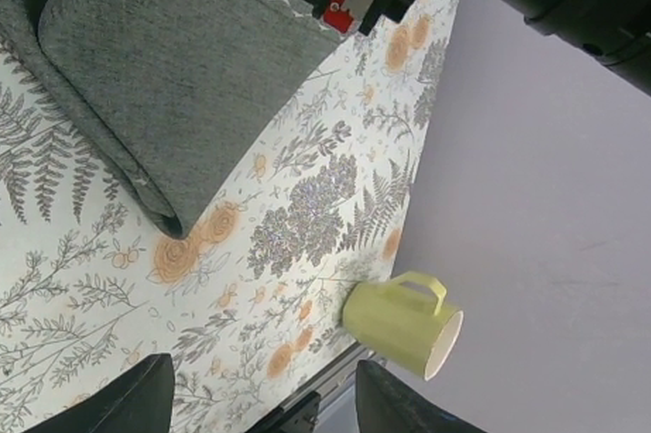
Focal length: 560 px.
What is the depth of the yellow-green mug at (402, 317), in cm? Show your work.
Real size: about 9.4 cm
Edges: (382, 354), (427, 275)
Apparent size = sqrt((427 - 382)^2 + (354 - 275)^2) = 91 px
Depth = focal length * real size / apparent size = 560 * 9.4 / 91 = 57.8 cm
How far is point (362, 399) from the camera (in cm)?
13.8
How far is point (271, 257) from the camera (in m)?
0.453
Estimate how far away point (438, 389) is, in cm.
78.6
